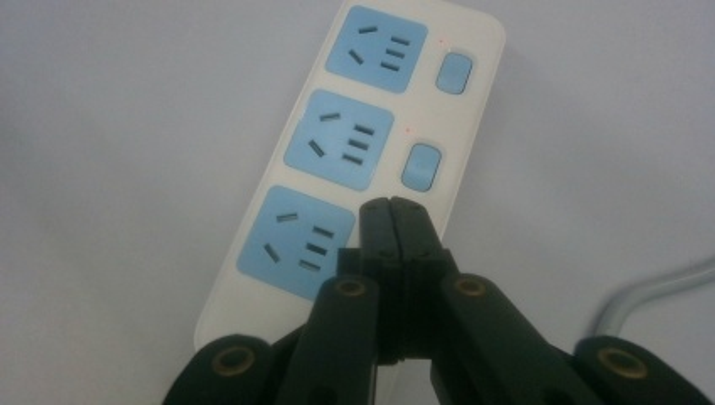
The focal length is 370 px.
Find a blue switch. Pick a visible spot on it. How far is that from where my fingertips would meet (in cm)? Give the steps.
Where the fingertips would meet: pixel (385, 223), depth: about 11.2 cm
Blue switch: pixel (456, 70), depth: about 14.6 cm
Forward = object depth - fingertip depth = 14.6 - 11.2 = 3.4 cm
Right of the fingertips: about 3.1 cm
Down from the fingertips: about -5.9 cm
Distance = sqrt(forward^2 + right^2 + down^2) = sqrt(3.4^2 + 3.1^2 + (-5.9)^2) = 7.5 cm
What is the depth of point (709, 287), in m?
0.153
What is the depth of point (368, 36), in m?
0.151
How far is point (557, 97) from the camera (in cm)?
17.4
